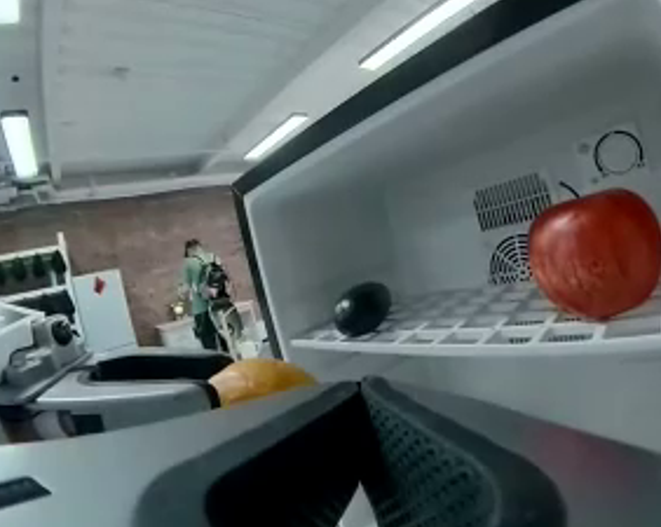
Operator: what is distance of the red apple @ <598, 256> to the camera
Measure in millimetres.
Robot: It's about 149 millimetres away.
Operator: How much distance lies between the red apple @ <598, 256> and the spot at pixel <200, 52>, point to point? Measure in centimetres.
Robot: About 293.5 centimetres.
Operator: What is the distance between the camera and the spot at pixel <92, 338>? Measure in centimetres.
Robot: About 338.4 centimetres.
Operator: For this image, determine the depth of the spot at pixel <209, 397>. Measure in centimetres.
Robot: Its depth is about 18.6 centimetres.
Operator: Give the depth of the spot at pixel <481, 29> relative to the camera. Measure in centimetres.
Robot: That's 14.1 centimetres.
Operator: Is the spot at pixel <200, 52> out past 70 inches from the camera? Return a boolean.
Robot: true
